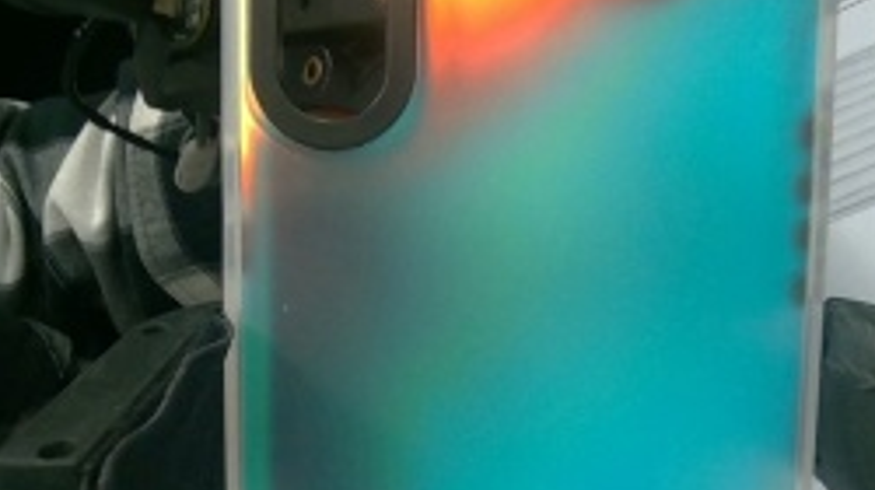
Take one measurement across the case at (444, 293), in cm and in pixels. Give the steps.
Real size ≈ 6.6 cm
Opposite edges: (229, 293), (820, 293)
Apparent size = 820 - 229 = 591 px
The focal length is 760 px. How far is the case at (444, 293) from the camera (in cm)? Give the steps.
Distance from the camera = focal length * real size / apparent size = 760 * 6.6 / 591 = 8.5 cm
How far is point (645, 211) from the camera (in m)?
0.084
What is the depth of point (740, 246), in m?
0.084
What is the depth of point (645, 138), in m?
0.083
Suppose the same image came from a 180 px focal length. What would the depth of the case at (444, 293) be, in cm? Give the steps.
Distance from the camera = focal length * real size / apparent size = 180 * 6.6 / 591 = 2.0 cm
